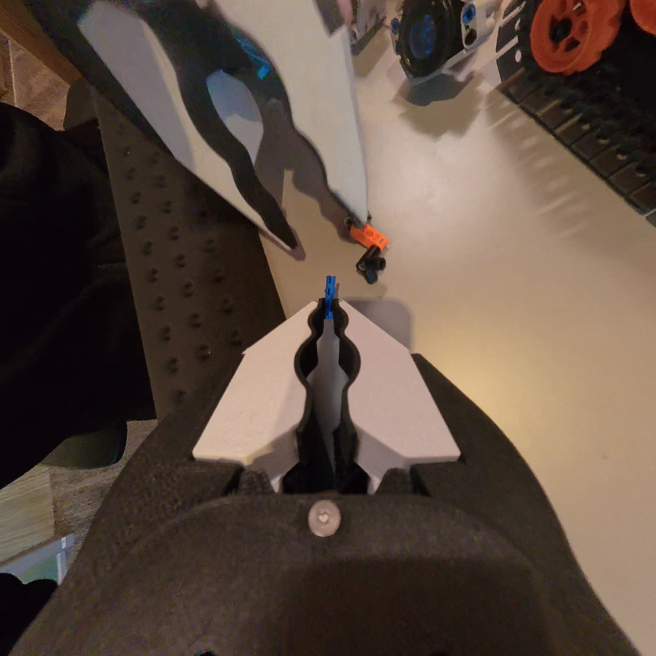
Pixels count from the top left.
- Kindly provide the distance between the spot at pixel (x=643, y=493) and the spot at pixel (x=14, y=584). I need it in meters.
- Around 0.396 meters
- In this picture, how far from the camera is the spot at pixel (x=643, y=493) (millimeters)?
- Around 117 millimeters
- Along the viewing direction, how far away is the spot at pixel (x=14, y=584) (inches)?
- Around 8.0 inches
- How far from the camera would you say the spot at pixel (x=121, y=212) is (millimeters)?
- Around 204 millimeters
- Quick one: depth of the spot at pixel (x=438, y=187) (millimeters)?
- Around 159 millimeters
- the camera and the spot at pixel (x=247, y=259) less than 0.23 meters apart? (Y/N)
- Y
